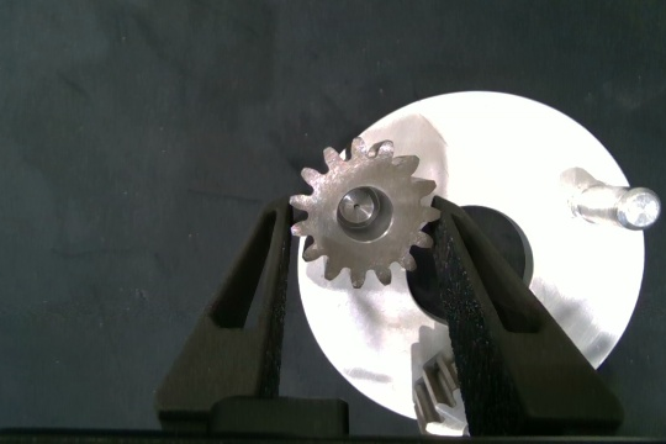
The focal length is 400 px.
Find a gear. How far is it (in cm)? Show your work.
Pixel: (369, 215)
Endpoints: (354, 140), (371, 269)
Size in the image = √((371 − 354)² + (269 − 140)²) = 130 px
True size ≈ 3.6 cm
Distance = focal length × true size ÷ size in the image = 400 × 3.6 ÷ 130 = 11.1 cm
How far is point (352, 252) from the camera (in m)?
0.112
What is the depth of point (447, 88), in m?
0.157
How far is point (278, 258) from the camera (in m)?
0.093
